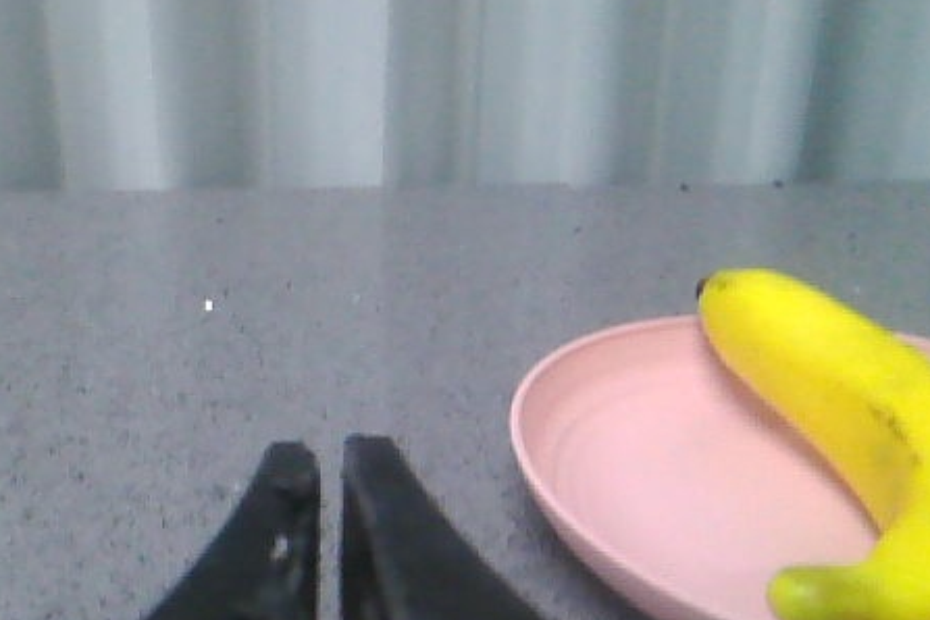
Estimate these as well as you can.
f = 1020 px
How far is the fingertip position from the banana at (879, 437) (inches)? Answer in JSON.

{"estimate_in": 10.0}

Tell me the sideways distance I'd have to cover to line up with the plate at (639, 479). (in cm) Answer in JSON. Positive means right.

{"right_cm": 10.9}

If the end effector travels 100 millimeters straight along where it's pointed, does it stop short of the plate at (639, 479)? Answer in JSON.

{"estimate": true}

